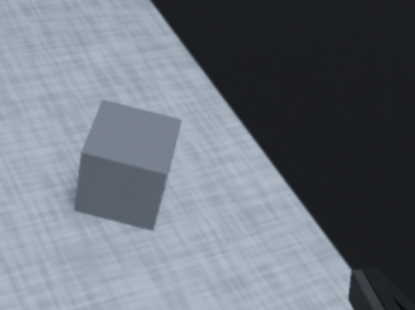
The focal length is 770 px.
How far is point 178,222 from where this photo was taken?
1.076 feet

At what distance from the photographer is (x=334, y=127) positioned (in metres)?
1.70

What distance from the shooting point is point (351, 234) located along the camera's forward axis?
1.47 metres

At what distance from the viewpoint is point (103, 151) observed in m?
0.30

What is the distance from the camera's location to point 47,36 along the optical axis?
1.328 feet

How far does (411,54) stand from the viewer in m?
1.97

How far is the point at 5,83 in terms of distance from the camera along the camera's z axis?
0.37 meters

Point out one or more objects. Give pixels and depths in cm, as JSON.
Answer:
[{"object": "block", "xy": [126, 164], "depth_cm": 29.8}]

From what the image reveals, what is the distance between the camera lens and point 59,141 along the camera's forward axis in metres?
0.35
